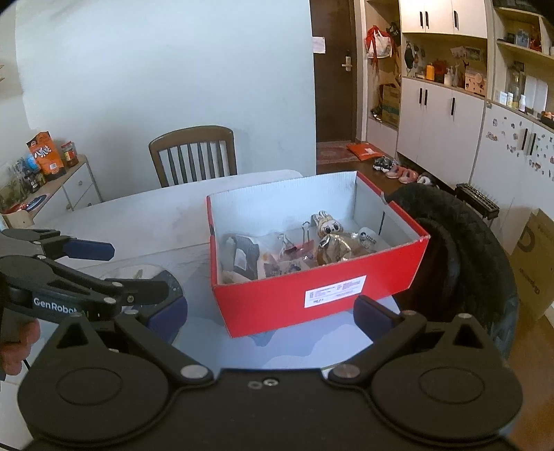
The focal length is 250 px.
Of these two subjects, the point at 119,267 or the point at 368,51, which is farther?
the point at 368,51

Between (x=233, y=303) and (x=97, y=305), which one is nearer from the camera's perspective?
(x=97, y=305)

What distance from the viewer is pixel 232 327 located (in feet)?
1.02

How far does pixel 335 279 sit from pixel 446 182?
2036 millimetres

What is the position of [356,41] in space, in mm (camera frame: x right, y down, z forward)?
(973, -2210, 2193)

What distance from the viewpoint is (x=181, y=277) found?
0.42 m

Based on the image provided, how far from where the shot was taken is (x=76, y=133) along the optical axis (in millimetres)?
1014

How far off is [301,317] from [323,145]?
2926 millimetres

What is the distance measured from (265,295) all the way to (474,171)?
75.46 inches

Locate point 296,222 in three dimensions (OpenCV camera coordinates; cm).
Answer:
(4.8, -2.6, 49.0)

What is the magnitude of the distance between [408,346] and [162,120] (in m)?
1.35

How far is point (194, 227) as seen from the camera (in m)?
0.54

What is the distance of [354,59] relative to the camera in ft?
7.73

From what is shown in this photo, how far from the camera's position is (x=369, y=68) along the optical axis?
2.31 metres

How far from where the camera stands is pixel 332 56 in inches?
91.82

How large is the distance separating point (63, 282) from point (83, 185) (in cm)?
133.7

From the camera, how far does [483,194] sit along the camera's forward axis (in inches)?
52.78

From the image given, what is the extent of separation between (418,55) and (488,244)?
2.40 m

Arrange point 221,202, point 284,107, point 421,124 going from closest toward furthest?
point 221,202 → point 284,107 → point 421,124

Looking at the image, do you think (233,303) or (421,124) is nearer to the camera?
(233,303)

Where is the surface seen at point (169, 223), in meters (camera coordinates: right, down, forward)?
(-0.231, -0.029, 0.558)

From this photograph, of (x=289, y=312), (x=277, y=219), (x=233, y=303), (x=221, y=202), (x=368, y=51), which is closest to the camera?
(x=233, y=303)

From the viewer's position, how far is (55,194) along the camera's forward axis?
0.82m
